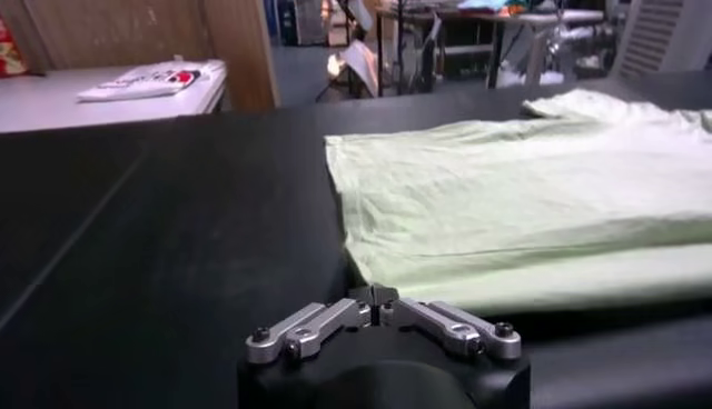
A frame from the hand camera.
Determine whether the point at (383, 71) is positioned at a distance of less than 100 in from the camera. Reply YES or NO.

NO.

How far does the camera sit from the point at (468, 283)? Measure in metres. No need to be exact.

Somewhere near 0.27 m.

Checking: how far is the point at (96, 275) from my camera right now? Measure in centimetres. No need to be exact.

Close to 29 cm.

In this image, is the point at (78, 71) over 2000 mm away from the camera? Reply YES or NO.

NO.

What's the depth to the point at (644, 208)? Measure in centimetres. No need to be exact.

Depth: 32 cm.

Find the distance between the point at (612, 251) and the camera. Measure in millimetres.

283 mm, roughly.

